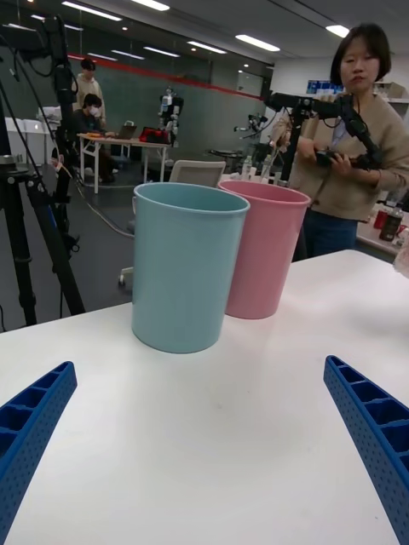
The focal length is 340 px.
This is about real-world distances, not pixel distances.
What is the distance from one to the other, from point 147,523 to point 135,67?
5851 millimetres

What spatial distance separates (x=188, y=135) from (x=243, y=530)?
5766mm

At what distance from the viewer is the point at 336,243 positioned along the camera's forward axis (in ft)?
4.657

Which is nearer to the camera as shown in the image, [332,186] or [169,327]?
[169,327]

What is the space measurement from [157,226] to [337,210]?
1.162 metres

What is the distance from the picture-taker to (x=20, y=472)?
0.325ft

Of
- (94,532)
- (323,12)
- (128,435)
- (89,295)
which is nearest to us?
(94,532)

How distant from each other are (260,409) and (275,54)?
21.099 ft

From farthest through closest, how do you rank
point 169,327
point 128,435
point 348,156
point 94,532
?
point 348,156
point 169,327
point 128,435
point 94,532

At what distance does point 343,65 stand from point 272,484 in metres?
1.385

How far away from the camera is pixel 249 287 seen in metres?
0.546

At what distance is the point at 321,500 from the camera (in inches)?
12.12

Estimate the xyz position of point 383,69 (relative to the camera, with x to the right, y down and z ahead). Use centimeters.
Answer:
(64.8, -73.9, 119.5)

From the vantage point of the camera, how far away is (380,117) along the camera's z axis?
123.8cm

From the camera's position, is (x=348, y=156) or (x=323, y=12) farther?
(x=323, y=12)

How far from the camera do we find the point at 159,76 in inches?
202.62

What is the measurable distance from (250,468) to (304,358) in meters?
0.214

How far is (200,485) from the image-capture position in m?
0.299

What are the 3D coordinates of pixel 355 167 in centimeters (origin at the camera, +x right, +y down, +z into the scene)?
(56.5, -39.7, 123.4)

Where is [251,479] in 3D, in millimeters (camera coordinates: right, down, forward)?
(46, 194, 314)

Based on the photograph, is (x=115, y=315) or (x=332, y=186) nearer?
(x=115, y=315)

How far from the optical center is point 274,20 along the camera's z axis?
4.482 metres

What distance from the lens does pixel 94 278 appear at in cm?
237.7
